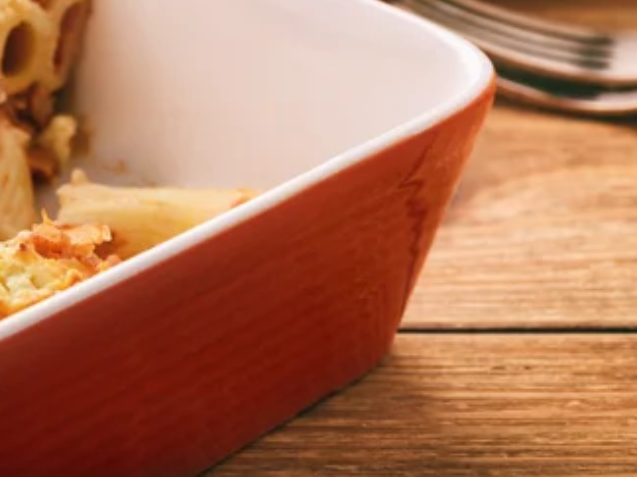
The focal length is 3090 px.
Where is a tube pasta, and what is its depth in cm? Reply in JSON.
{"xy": [142, 211], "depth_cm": 65.0}
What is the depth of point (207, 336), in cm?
58.0
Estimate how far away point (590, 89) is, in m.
0.76
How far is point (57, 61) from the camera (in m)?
0.71
